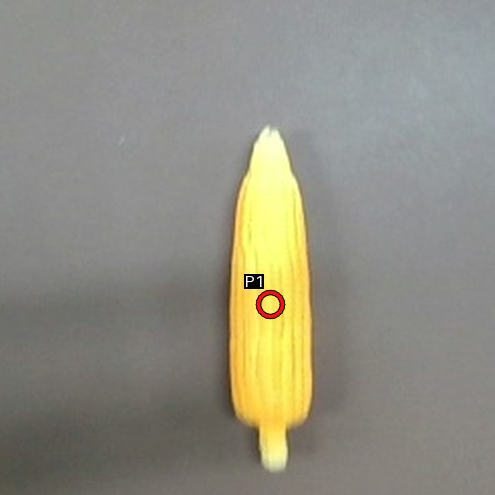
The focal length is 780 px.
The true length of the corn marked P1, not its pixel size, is 214 millimetres.
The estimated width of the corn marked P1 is 48 millimetres.
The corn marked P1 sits 463 millimetres from the camera.
